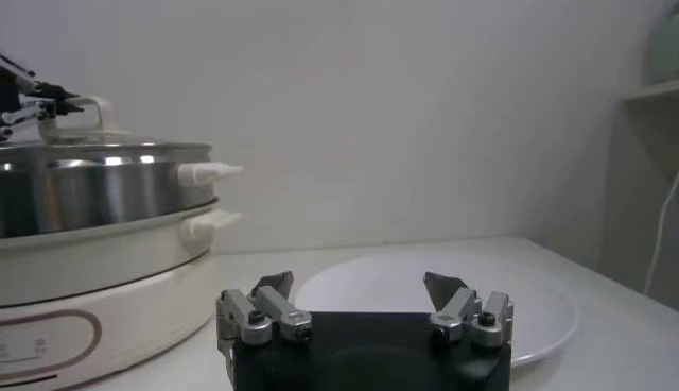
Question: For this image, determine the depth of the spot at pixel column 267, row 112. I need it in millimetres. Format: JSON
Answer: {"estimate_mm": 695}

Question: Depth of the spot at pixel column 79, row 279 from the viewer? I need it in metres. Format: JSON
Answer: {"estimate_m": 0.314}

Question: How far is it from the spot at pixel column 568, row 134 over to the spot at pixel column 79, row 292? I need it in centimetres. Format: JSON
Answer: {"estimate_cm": 84.7}

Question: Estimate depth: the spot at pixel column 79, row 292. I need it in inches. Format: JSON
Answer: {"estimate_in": 12.5}

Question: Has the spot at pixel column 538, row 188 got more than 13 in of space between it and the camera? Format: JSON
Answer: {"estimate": true}

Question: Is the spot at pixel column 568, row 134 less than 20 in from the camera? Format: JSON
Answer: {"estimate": false}

